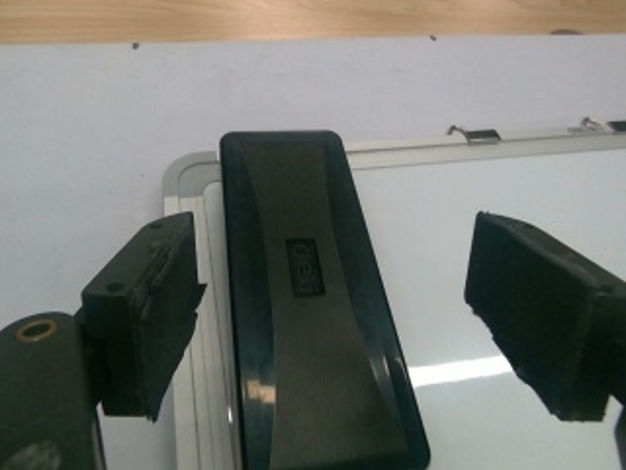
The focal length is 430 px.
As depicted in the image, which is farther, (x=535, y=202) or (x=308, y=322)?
(x=535, y=202)

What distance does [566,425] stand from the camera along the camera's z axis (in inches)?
6.14

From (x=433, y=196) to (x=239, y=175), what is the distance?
0.095m

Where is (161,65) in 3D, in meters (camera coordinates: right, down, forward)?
(-0.091, -0.101, 0.248)

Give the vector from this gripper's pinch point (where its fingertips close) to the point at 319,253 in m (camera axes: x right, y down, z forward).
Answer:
(-0.001, 0.004, 0.033)

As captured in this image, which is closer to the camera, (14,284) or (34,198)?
(14,284)

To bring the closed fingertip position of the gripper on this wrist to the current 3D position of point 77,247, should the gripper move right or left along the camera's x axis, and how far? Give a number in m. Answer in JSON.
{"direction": "left", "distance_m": 0.102}

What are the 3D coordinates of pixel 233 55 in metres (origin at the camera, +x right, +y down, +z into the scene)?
(-0.050, -0.112, 0.263)

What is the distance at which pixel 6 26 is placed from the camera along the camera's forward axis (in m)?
0.272

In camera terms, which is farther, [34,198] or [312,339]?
[34,198]

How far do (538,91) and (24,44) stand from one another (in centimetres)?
32.3

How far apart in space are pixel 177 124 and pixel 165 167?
32mm

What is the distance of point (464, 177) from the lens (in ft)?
0.698

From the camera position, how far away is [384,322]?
0.134 metres

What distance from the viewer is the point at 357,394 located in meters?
0.120

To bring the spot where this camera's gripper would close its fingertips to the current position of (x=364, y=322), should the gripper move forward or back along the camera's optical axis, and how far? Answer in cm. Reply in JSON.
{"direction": "forward", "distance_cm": 2.1}

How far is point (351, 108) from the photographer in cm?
24.8

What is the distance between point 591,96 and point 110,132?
0.298m

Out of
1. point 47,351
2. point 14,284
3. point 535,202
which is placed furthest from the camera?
point 535,202

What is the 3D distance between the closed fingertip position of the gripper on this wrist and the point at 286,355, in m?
0.037

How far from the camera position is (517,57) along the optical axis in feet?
0.998

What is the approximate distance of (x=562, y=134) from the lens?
0.238 metres

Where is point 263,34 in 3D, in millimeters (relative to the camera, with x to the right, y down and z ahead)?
(-36, -143, 300)

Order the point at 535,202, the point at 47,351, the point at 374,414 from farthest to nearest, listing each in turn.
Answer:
the point at 535,202
the point at 374,414
the point at 47,351

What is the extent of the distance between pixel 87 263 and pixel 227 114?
110 millimetres

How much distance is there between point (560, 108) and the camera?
274 mm

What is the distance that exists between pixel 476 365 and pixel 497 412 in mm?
17
